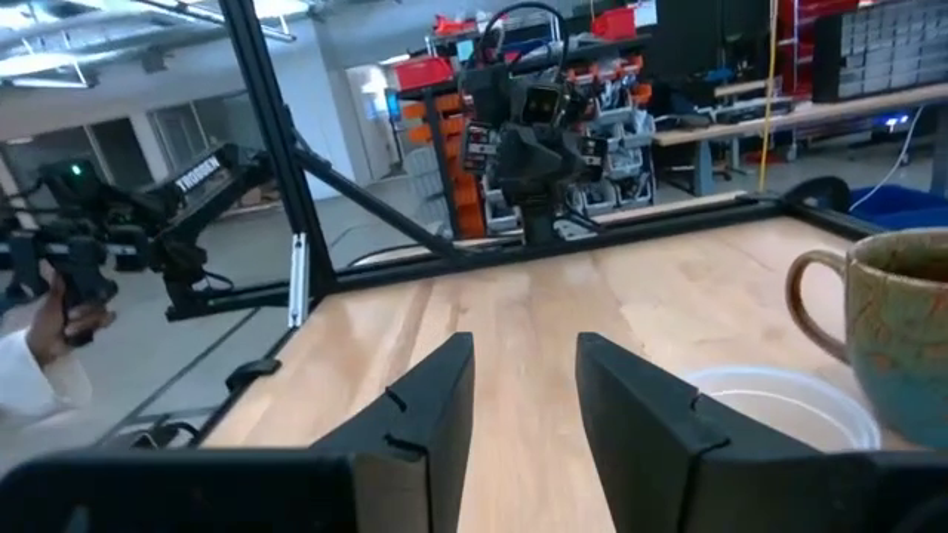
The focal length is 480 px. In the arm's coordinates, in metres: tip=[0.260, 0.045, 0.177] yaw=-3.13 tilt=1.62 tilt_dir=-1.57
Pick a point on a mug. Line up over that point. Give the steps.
Mug: at (907, 379)
Going straight down, the gripper lands: below the picture
Offset right in the picture ≈ 0.204 m
Offset up in the picture ≈ 0.133 m
Picture right, in the arm's axes = (cos(yaw), sin(yaw)) = (cos(-3.13), sin(-3.13)) = (-1.000, -0.012)
Picture up, in the arm's axes = (-sin(yaw), cos(yaw)) = (0.012, -1.000)
Move = offset right · picture right + offset up · picture up = 0.204 · (-1.000, -0.012) + 0.133 · (0.012, -1.000) = (-0.202, -0.135) m
Goal = tip + move = (0.260, 0.045) + (-0.202, -0.135) = (0.058, -0.090) m
Distance to move = √((-0.202)² + (-0.135)²) = 0.243 m
Already lined up (within 0.02 m)? 0.243 ≥ 0.02, so no
